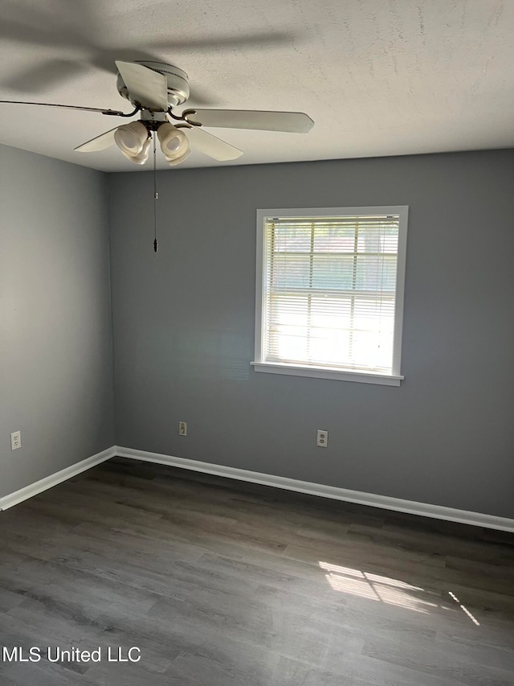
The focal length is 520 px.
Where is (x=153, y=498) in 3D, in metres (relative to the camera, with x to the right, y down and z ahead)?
(-0.74, 1.12, 3.72)

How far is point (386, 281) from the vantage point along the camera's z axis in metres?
3.48

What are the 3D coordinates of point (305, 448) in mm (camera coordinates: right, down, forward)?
(359, 778, 3818)

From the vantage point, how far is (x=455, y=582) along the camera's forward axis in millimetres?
2770

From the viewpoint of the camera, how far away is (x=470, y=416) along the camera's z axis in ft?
10.9

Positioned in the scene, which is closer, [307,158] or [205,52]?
[205,52]

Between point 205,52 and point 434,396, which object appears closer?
point 205,52

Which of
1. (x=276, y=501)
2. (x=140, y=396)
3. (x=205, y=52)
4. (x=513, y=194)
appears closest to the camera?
(x=205, y=52)

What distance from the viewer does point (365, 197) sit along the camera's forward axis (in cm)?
346

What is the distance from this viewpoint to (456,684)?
2.08m

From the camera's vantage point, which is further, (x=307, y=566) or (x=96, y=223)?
(x=96, y=223)

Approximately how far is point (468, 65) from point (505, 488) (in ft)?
8.35

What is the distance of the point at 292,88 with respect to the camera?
2.13 metres

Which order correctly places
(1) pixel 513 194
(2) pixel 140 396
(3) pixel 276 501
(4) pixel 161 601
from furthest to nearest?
(2) pixel 140 396 > (3) pixel 276 501 > (1) pixel 513 194 > (4) pixel 161 601

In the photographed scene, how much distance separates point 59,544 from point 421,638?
2.05 meters

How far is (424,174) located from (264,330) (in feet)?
5.01

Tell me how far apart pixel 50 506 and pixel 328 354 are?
219 centimetres

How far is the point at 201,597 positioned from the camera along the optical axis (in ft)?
8.52

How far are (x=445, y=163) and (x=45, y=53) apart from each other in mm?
2384

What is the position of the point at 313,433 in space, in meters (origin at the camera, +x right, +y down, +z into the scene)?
(0.41, 0.66, 3.78)

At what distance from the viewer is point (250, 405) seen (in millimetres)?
3965

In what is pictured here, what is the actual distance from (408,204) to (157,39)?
6.91ft

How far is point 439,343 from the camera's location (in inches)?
132
